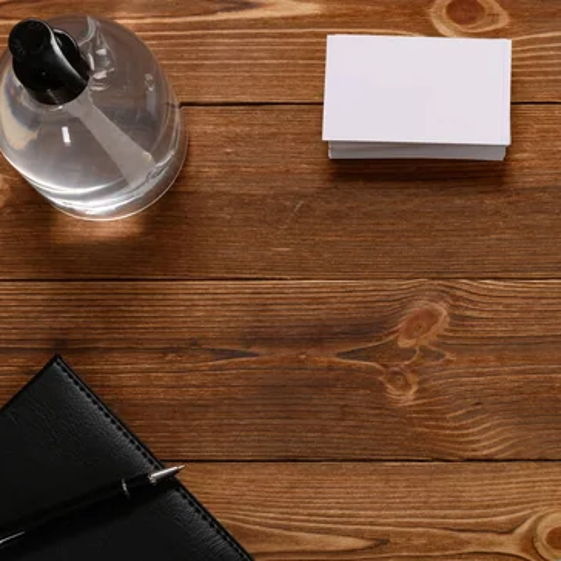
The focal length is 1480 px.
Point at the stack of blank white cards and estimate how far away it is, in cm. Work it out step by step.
Location: (418, 97)
Edges: (325, 96), (510, 99)
Size in the image = √((510 − 325)² + (99 − 96)²) = 185 px
Physical size ≈ 8.9 cm
Depth = focal length × physical size / size in the image = 1480 × 8.9 / 185 = 71.2 cm
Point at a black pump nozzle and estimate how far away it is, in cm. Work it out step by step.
Location: (48, 62)
Edges: (17, 23), (76, 97)
Size in the image = √((76 − 17)² + (97 − 23)²) = 95 px
Physical size ≈ 4.0 cm
Depth = focal length × physical size / size in the image = 1480 × 4.0 / 95 = 62.3 cm
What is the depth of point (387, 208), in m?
0.717
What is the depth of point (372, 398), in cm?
70.8
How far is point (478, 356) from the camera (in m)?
0.712
